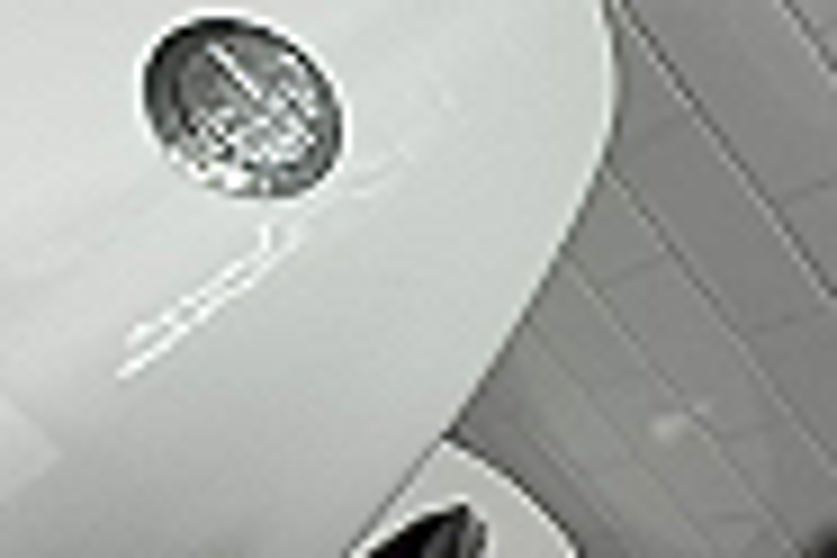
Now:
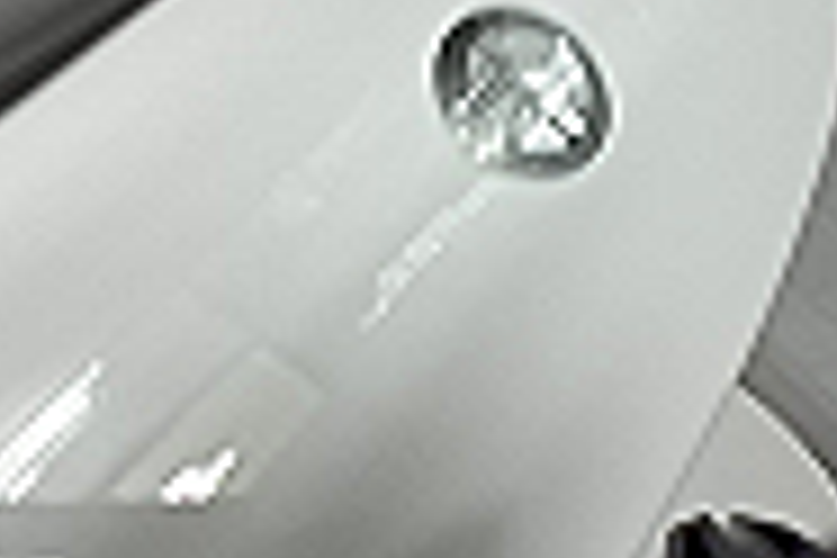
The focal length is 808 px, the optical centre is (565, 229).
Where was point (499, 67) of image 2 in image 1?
[224, 77]
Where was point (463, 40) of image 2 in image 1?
[184, 48]
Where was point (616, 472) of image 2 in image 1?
[281, 514]
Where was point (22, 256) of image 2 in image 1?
out of view
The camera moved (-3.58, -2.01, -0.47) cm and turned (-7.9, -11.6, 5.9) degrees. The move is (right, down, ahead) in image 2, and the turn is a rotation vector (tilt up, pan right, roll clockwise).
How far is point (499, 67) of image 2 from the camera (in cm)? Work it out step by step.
Same point in image 1: (224, 77)
Lens distortion: small
With the camera's turn undone = (224, 77) rotated by (7.9, 11.6, -5.9) degrees = (377, -1)
Disparity in x = 377 - 499 = -122 px
Pixels from centre = 377 - 565 = -188 px
Depth = (focal length * move right - pixels from centre * move ahead) / disparity = (808 * (-3.58) - (-188) * (-0.47)) / (-122) = (-2892.64 - 88.36) / (-122) = -2981 / (-122) = 24.4 cm
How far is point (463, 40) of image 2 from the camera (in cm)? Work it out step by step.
Same point in image 1: (184, 48)
Lens distortion: small
With the camera's turn undone = (184, 48) rotated by (7.9, 11.6, -5.9) degrees = (338, -24)
Disparity in x = 338 - 463 = -125 px
Pixels from centre = 338 - 565 = -227 px
Depth = (focal length * move right - pixels from centre * move ahead) / disparity = (808 * (-3.58) - (-227) * (-0.47)) / (-125) = (-2892.64 - 106.69) / (-125) = -2999.33 / (-125) = 24.0 cm
